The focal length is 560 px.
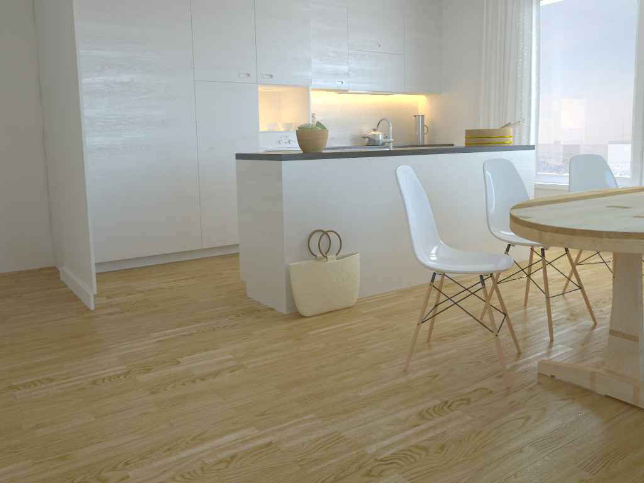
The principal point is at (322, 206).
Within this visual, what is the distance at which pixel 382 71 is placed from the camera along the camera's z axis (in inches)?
242

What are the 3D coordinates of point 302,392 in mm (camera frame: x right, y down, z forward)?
(-81, 762, 2283)

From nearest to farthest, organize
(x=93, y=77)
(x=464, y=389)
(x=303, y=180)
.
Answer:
(x=464, y=389) < (x=303, y=180) < (x=93, y=77)

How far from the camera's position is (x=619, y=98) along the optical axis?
199 inches

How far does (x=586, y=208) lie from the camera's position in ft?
7.41

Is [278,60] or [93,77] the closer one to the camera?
[93,77]

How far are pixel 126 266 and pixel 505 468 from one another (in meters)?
3.65

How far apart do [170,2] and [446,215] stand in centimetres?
281

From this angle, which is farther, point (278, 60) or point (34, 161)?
point (278, 60)

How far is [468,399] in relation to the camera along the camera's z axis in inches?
86.1

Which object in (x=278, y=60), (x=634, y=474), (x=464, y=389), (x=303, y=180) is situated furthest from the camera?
(x=278, y=60)

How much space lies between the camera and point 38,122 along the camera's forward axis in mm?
4620

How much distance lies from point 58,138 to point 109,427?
261 cm

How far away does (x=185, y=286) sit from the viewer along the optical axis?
4.01 metres

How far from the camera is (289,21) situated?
5.20m

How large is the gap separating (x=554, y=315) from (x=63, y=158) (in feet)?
11.0

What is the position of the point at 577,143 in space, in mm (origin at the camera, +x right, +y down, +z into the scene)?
(2491, -617, 5424)

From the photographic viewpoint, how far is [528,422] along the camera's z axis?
1999 millimetres

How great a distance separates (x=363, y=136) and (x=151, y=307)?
12.2 feet

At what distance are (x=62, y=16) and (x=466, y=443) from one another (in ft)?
11.1

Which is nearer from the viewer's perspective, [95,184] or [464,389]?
[464,389]

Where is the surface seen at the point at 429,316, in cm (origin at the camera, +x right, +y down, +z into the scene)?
(62, 64, 321)

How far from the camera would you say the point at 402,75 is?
632cm
